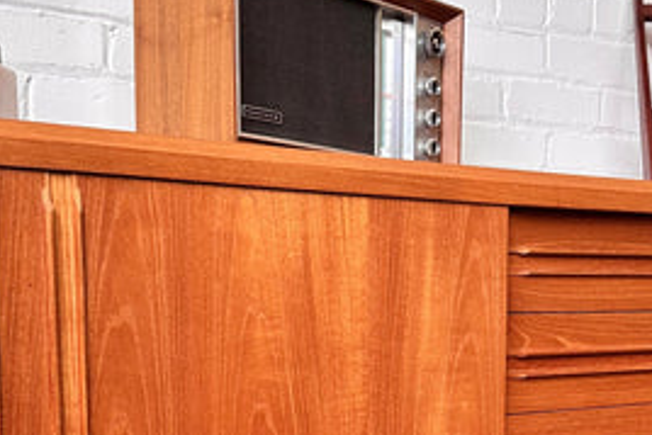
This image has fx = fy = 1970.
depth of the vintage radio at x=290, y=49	2.42 meters
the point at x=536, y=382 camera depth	2.47 meters
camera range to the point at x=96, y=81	2.64 meters
